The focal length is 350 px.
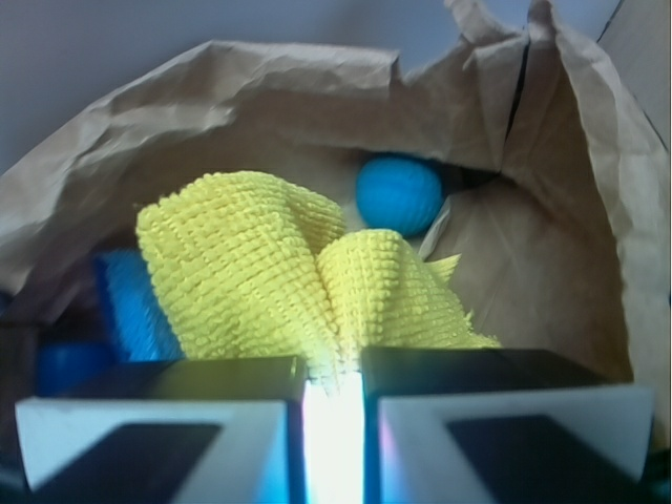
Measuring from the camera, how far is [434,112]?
0.358 feet

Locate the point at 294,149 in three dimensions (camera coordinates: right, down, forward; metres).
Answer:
(-0.011, -0.048, 0.156)

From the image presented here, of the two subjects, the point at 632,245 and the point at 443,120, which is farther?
the point at 443,120

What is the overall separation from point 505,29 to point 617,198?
0.04 meters

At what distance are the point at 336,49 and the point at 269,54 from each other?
2.1 centimetres

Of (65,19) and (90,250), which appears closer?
(65,19)

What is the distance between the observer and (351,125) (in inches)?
5.28

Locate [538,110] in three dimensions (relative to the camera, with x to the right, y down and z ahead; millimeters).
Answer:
(60, -40, 90)

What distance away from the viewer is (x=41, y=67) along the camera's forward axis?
10.6cm

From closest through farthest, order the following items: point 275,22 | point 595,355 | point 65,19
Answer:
point 65,19, point 275,22, point 595,355

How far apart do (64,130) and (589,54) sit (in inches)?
5.46

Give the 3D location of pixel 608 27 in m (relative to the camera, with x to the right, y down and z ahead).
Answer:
(0.147, -0.116, 0.153)

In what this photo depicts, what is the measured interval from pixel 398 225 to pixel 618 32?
0.15 m

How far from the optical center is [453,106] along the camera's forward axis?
0.10 meters

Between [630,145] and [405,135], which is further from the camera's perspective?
[405,135]

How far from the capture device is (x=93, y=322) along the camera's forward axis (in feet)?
0.57

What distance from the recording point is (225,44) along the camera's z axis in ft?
0.34

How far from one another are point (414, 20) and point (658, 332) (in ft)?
0.44

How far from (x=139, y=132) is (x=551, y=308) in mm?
188

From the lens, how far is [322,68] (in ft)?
0.33

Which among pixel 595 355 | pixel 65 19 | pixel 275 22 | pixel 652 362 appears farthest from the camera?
pixel 595 355

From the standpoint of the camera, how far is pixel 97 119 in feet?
0.32

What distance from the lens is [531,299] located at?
16.5cm
